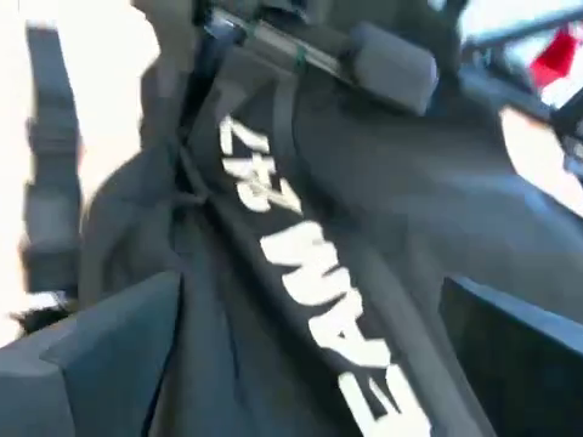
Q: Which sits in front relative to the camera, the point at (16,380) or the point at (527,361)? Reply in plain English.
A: The point at (16,380) sits closer.
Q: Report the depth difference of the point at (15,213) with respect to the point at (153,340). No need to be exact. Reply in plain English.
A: The point at (15,213) is 5 inches farther back.
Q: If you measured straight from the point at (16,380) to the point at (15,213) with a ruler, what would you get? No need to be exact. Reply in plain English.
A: Just about 8 inches.
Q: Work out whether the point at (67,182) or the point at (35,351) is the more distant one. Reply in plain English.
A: Looks like the point at (67,182).
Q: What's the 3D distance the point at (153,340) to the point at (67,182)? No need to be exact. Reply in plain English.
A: I get 8 inches.
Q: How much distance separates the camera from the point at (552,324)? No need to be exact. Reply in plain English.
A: 3 inches.
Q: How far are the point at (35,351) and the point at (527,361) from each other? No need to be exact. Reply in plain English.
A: The distance is about 3 inches.
